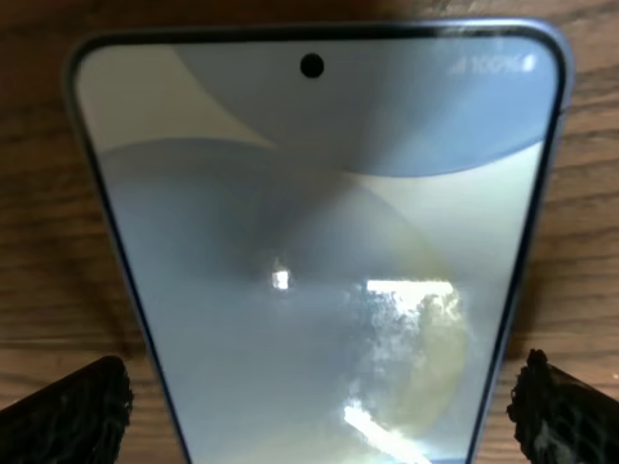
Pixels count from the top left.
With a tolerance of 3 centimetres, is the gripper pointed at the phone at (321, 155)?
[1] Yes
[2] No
2
